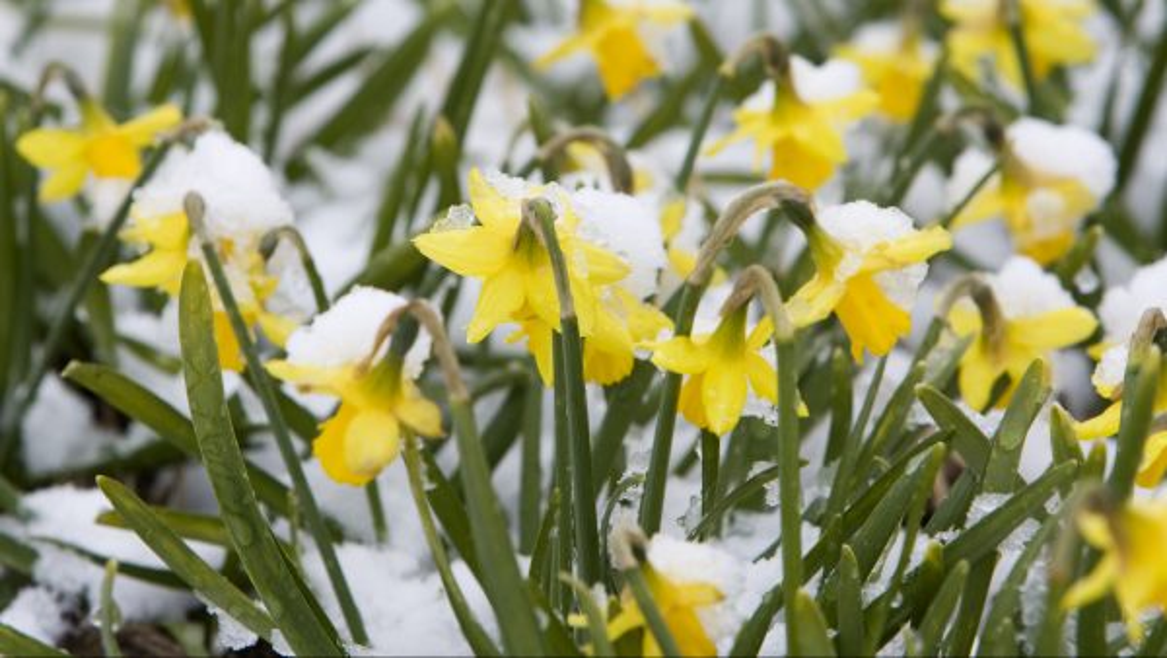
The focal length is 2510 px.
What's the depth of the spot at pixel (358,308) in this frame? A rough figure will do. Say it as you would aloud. Seven hundred millimetres
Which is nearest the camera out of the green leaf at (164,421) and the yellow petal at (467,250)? The yellow petal
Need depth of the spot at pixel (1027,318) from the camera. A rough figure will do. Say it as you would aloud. Eight hundred twenty-one millimetres
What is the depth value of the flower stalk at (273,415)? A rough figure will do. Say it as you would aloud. Seven hundred sixty-one millimetres
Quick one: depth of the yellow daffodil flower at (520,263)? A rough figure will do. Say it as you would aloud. Six hundred ninety-five millimetres
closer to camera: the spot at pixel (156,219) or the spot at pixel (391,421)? The spot at pixel (391,421)
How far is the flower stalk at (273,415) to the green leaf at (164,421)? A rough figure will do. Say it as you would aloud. Fifty-nine millimetres
